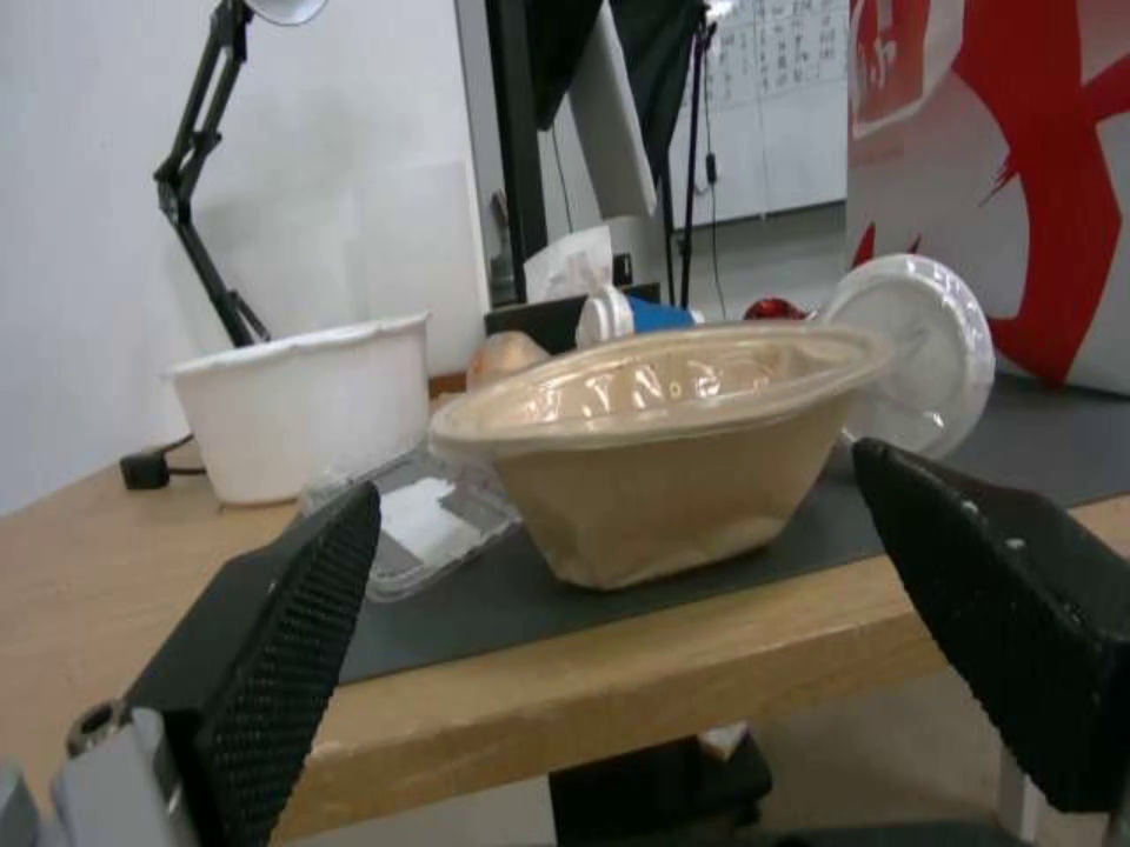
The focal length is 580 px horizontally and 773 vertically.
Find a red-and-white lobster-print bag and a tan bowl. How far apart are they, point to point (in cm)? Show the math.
Red-and-white lobster-print bag: at (990, 119), depth ≈ 39.9 cm
Tan bowl: at (653, 454), depth ≈ 20.2 cm
Offset in the image plane ≈ 32.1 cm
Depth offset = 39.9 - 20.2 = 19.7 cm
Total distance = sqrt(offset in the image plane^2 + depth offset^2) = sqrt(32.1^2 + 19.7^2) = 37.7 cm
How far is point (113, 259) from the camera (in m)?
0.742
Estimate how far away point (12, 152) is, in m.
0.710
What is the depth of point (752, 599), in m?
0.223
